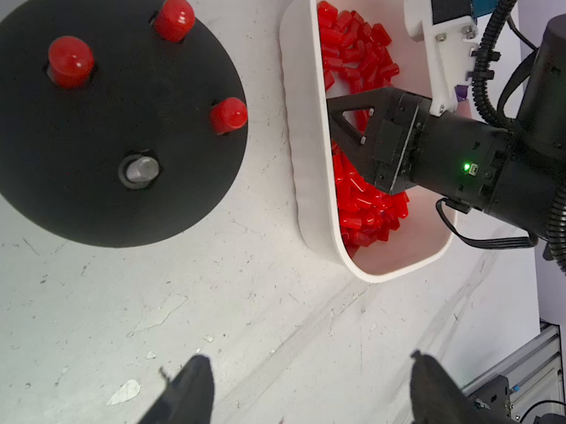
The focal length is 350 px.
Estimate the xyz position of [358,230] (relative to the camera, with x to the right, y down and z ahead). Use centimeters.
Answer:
(7.3, 1.5, 33.4)

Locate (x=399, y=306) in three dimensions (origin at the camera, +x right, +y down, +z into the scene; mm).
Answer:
(130, 96, 391)

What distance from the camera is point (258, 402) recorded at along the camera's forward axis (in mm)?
300

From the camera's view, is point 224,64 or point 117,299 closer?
point 224,64

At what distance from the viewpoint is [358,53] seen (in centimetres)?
33.8

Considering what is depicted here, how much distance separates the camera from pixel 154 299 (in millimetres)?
257

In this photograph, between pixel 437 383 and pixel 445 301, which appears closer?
pixel 437 383

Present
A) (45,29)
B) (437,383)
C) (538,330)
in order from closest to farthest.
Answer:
(437,383) → (45,29) → (538,330)

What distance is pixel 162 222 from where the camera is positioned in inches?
6.50

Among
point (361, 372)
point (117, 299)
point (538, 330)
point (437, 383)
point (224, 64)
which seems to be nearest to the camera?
point (437, 383)

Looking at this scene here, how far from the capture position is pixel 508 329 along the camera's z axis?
523 mm

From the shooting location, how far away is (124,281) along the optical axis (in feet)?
0.811

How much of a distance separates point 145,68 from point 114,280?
0.150 m

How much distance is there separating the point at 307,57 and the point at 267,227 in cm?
13.1

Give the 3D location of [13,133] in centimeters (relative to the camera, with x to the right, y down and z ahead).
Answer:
(-9.5, -2.7, 13.5)

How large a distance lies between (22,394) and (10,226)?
8.7 centimetres

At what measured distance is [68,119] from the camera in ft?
0.432

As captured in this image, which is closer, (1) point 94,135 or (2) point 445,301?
(1) point 94,135

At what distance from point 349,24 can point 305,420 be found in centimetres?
34.5

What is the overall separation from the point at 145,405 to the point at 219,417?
56 mm

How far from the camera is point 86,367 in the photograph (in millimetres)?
238

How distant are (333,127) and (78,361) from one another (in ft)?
0.764

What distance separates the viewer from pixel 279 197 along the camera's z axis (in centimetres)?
30.7
